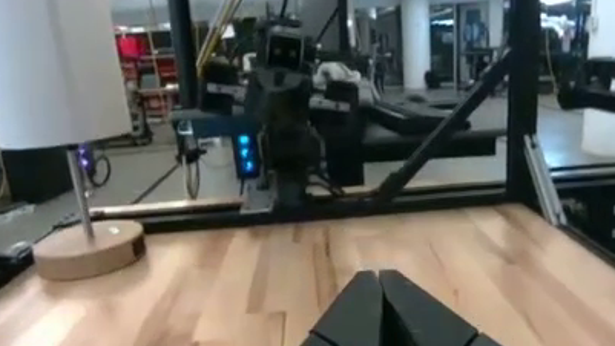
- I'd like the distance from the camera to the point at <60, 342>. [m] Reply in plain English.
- The point at <60, 342> sits about 0.483m away.
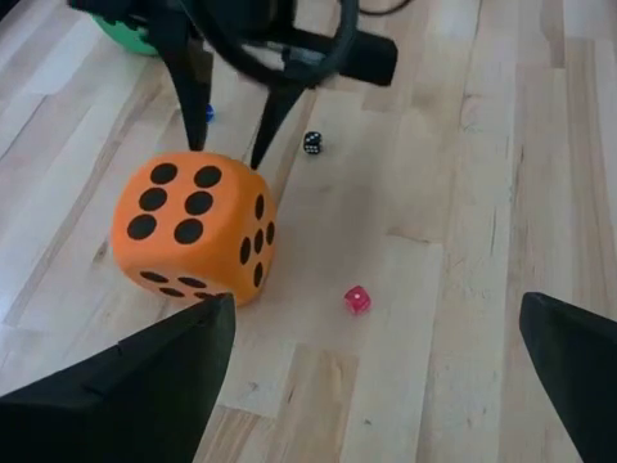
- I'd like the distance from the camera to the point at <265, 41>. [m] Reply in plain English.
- The point at <265, 41> sits about 0.256m away.
